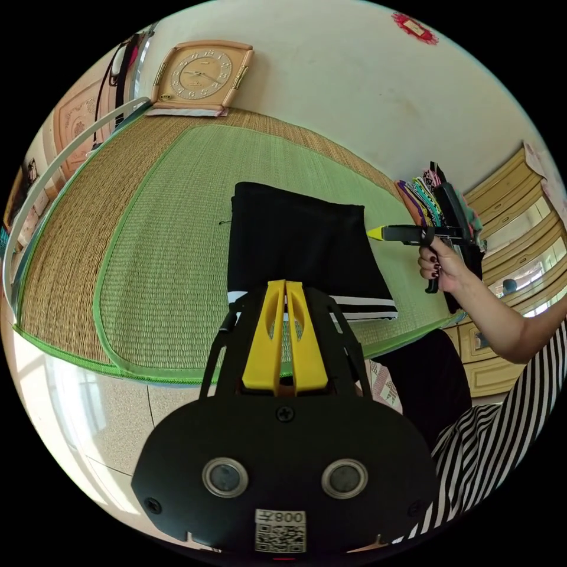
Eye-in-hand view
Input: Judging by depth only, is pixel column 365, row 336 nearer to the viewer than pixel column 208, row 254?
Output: no
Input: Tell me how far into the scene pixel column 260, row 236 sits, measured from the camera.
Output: Around 12.0 inches.
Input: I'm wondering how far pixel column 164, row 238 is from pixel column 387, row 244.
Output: approx 29.1 inches
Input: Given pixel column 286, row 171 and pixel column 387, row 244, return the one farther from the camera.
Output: Pixel column 387, row 244 is deeper.
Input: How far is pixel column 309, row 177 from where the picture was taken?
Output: Depth: 21.0 inches.
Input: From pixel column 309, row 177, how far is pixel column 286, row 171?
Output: Close to 3.8 inches.
